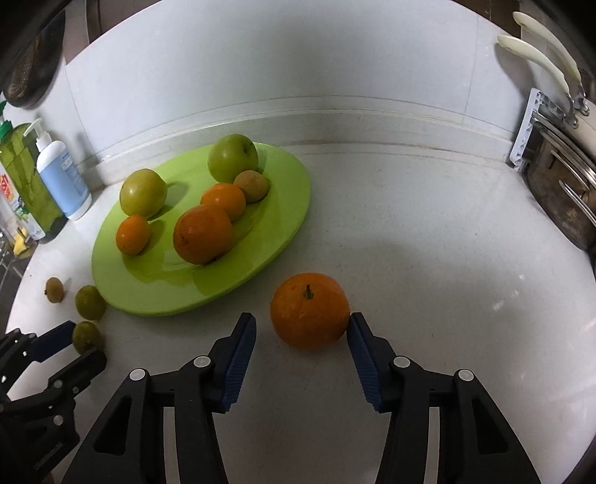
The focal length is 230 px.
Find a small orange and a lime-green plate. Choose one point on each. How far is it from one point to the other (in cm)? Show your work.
Small orange: pixel (309, 309), depth ≈ 9.8 cm
Lime-green plate: pixel (154, 283), depth ≈ 13.9 cm
Offset in the image plane ≈ 10.9 cm
Depth offset = 13.9 − 9.8 = 4.1 cm
Distance = √(offset in the image plane² + depth offset²) = √(10.9² + 4.1²) = 11.6 cm
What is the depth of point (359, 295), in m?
0.143
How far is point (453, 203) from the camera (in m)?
0.197
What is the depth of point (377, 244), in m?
0.168
